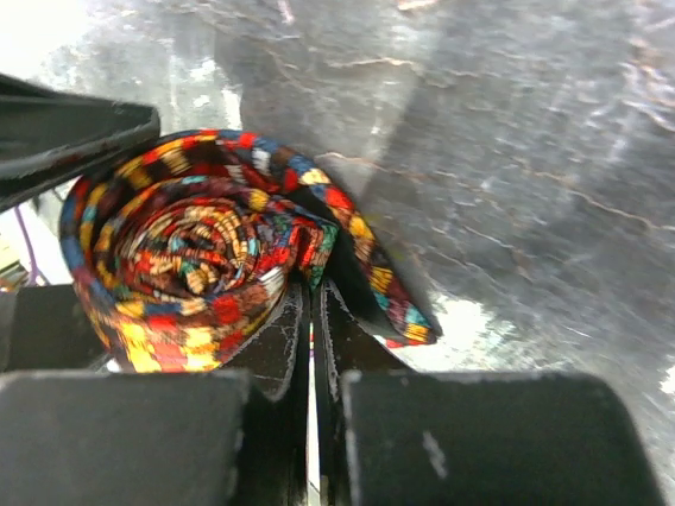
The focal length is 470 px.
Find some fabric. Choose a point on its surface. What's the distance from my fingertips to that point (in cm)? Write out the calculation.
Where the fingertips would meet: pixel (314, 286), depth ≈ 14.9 cm
Fabric: pixel (184, 241), depth ≈ 13.3 cm
Ahead = object depth - fingertip depth = 13.3 - 14.9 = -1.6 cm
Right of the fingertips ≈ -3.7 cm
Down from the fingertips ≈ -1.5 cm
Distance = sqrt(ahead^2 + right^2 + down^2) = sqrt((-1.6)^2 + (-3.7)^2 + (-1.5)^2) = 4.3 cm
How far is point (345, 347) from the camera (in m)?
0.088
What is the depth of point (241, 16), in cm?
11.6
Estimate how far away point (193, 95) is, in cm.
15.2
